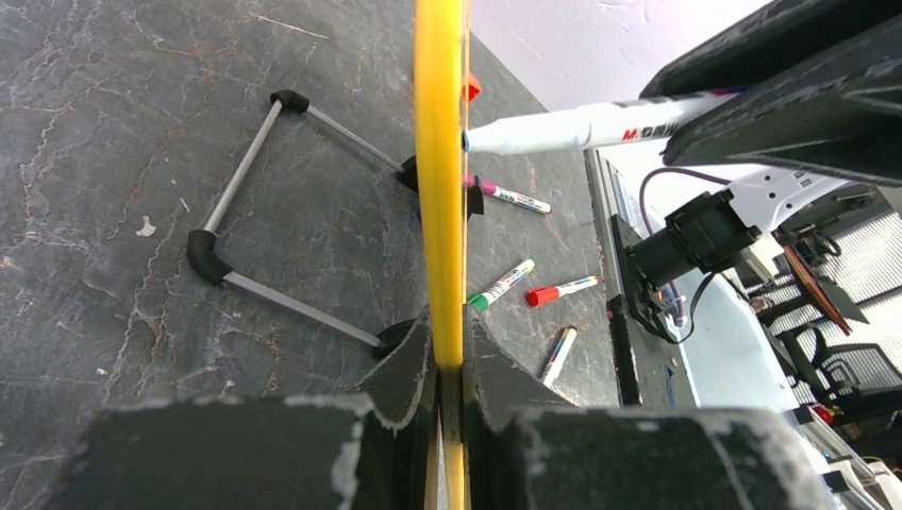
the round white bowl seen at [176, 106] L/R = no round white bowl in view
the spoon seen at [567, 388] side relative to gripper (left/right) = not visible
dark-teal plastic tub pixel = not in the image
